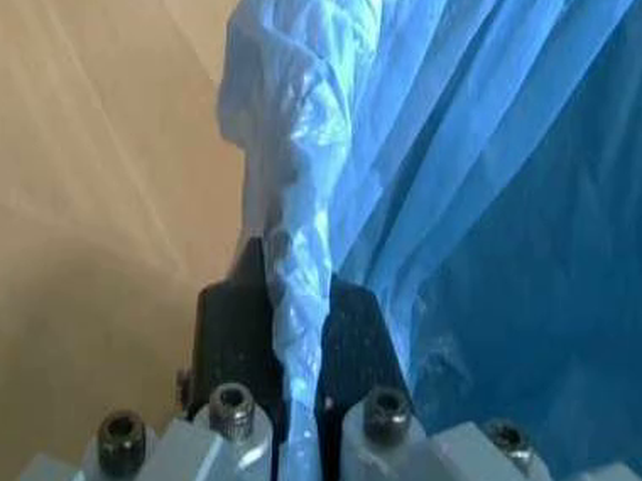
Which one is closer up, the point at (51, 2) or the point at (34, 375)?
The point at (34, 375)

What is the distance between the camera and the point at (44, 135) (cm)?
50.8 cm

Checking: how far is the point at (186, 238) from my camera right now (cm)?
52.6 cm

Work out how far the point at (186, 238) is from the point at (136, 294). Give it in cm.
7.2 cm

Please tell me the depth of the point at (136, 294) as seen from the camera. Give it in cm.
47.6 cm

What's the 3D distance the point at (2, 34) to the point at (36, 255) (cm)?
21.8 cm

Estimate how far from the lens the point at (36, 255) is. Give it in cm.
44.9 cm

